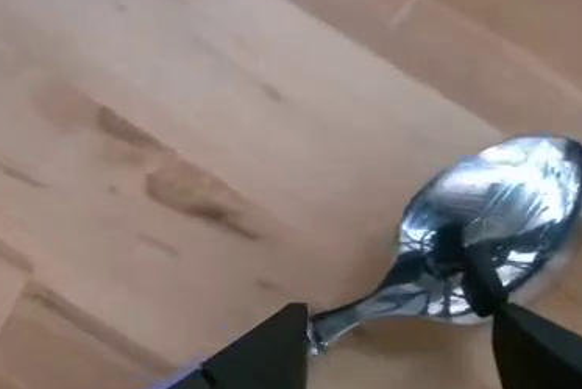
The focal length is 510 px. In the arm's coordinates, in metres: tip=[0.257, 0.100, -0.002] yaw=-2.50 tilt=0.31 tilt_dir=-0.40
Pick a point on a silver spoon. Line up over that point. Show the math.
Silver spoon: pixel (501, 228)
Spot straight below the gripper: (411, 322)
Gap right in the image ≈ 0.019 m
Gap up in the image ≈ 0.020 m
Image right, in the arm's axes = (cos(yaw), sin(yaw)) = (cos(-2.50), sin(-2.50)) = (-0.801, -0.598)
Image up, in the arm's axes = (-sin(yaw), cos(yaw)) = (0.598, -0.801)
Move = gap right · image right + gap up · image up = 0.019 · (-0.801, -0.598) + 0.020 · (0.598, -0.801) = (-0.003, -0.027) m
New position = tip + move = (0.257, 0.100) + (-0.003, -0.027) = (0.254, 0.073) m
Distance to move = √((-0.003)² + (-0.027)²) = 0.027 m
Lined up to begin with (within 0.02 m)? 0.027 ≥ 0.02, so no
